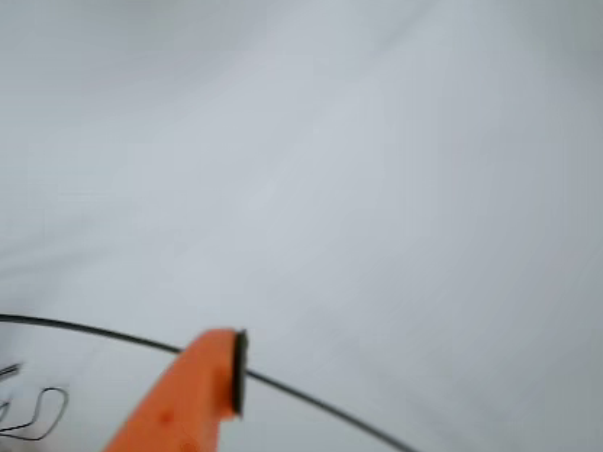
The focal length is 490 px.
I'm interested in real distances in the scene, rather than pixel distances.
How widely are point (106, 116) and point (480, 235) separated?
0.28 meters

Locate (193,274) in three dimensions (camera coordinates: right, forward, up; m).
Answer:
(-0.123, 0.557, -0.055)

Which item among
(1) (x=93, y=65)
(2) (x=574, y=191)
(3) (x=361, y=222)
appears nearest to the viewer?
(1) (x=93, y=65)

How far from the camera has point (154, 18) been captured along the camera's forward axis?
0.835 ft

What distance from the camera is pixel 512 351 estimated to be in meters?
0.40

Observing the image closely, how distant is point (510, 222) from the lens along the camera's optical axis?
37.7 centimetres

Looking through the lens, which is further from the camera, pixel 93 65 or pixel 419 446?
pixel 419 446

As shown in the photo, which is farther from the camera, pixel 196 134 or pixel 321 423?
pixel 321 423

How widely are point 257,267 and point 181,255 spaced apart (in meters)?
0.11

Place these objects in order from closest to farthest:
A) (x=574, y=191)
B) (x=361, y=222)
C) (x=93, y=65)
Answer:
(x=93, y=65) → (x=574, y=191) → (x=361, y=222)

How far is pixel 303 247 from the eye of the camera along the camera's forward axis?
1.558ft

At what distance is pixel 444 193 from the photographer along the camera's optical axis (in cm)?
39.7

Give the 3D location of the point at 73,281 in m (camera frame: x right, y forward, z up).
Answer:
(-0.221, 0.471, -0.054)

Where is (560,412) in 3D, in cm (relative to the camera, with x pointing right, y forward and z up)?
(20.0, 39.4, -14.5)

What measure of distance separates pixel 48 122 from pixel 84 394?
24.61 inches

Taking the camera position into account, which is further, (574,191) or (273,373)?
(273,373)

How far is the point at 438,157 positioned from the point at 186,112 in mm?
196

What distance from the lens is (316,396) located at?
20.04 inches

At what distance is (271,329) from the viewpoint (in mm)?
518

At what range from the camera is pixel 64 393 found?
795 millimetres

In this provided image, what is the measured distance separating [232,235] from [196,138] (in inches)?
6.10

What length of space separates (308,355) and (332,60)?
28.7cm

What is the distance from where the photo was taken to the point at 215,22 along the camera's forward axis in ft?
0.93
